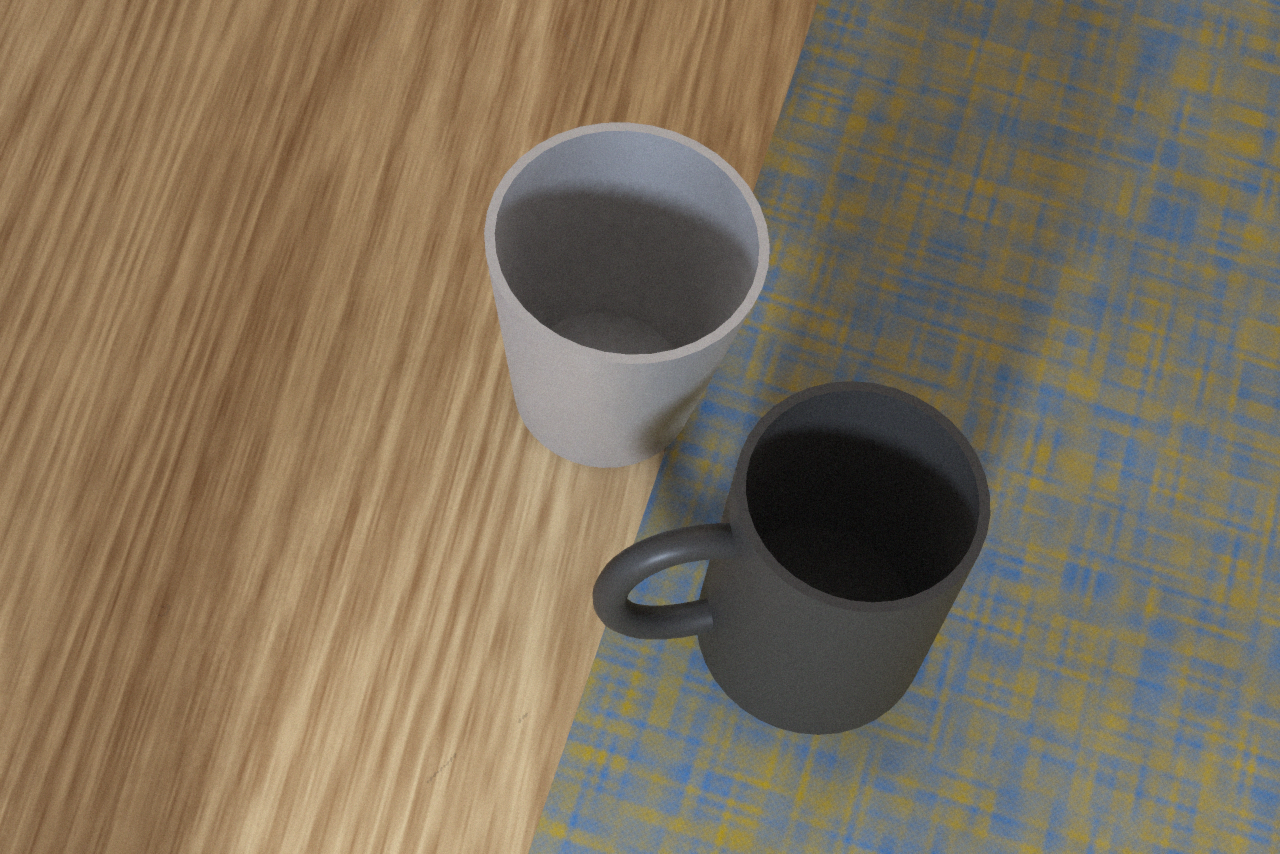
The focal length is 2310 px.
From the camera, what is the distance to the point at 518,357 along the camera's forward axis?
2.230 feet

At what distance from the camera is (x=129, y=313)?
0.738 meters

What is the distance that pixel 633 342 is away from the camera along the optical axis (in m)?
0.744

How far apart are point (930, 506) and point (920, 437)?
0.092ft

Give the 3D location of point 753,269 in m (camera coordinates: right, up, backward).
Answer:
(0.033, 0.046, -0.669)

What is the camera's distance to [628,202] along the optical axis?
2.317 ft

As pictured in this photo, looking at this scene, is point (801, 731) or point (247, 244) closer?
point (801, 731)

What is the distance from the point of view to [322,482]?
716mm

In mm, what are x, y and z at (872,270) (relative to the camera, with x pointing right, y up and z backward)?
(77, 52, -771)

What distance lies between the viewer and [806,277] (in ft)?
2.516

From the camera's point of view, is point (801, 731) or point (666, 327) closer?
point (801, 731)

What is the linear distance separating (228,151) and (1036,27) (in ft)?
0.948

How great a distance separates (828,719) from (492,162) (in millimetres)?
227

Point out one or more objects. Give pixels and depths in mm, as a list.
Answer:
- cup (620, 283): 737 mm

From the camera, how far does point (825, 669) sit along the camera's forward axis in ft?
2.120

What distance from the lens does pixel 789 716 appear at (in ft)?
2.233

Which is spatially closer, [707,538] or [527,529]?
[707,538]

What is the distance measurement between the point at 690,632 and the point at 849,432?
0.075 meters
